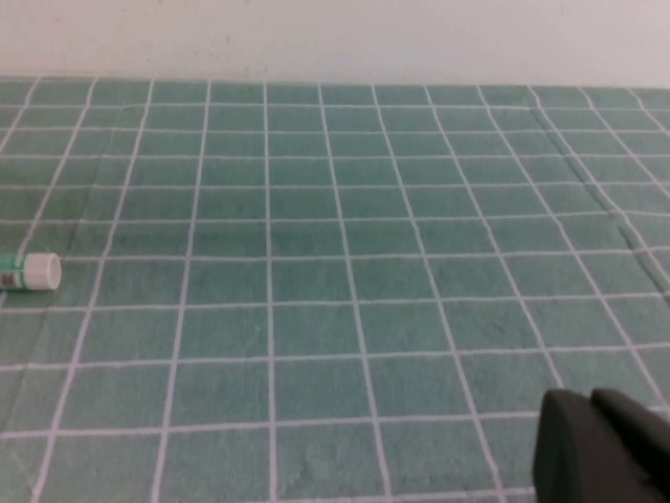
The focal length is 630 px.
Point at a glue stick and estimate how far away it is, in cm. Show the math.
Position in the image: (34, 271)
Edges: (30, 254), (30, 289)
Size in the image = 289 - 254 = 35 px
True size ≈ 1.8 cm
Depth = focal length × true size / size in the image = 630 × 1.8 / 35 = 32.4 cm
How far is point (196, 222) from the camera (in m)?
0.379
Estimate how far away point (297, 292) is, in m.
0.341
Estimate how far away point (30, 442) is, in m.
0.266
